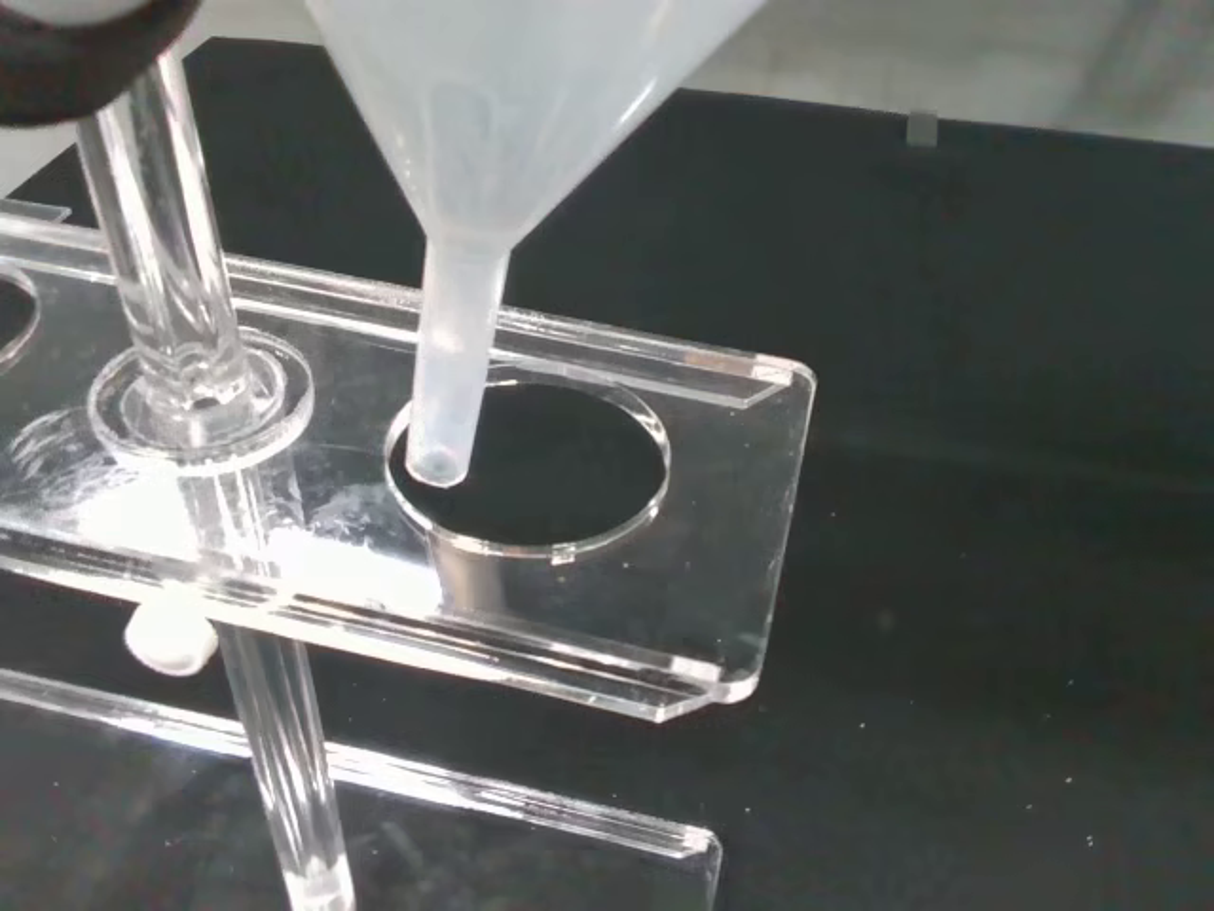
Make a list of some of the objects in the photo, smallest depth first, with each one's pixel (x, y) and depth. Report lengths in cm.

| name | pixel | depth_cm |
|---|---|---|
| clear acrylic rack | [662, 615] | 15.9 |
| clear glass tube | [141, 156] | 16.1 |

